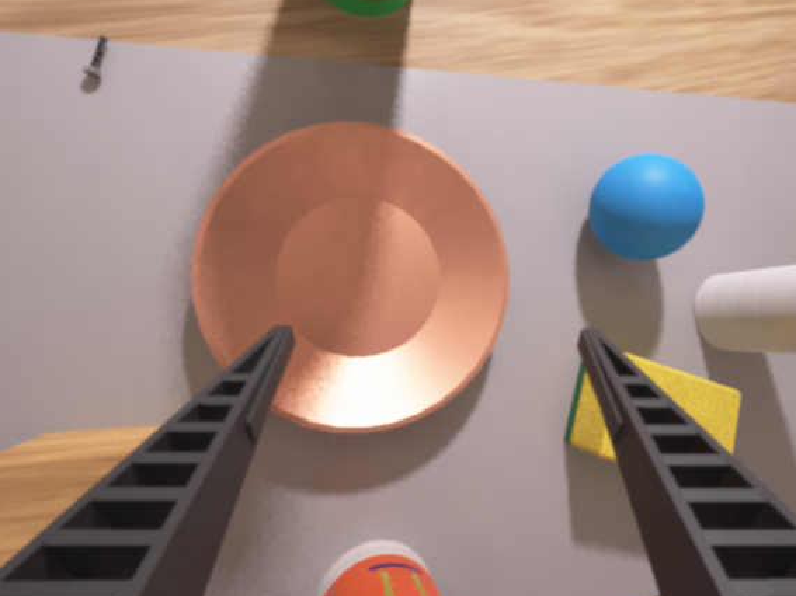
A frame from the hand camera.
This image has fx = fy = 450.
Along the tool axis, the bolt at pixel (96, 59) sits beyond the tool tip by 12.7 centimeters.
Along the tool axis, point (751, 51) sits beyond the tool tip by 28.4 centimeters.
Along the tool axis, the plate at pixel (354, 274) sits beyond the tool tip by 9.2 centimeters.
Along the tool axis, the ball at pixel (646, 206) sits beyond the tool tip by 10.9 centimeters.
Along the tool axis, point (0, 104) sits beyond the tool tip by 10.6 centimeters.
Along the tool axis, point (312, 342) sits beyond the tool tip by 6.5 centimeters.
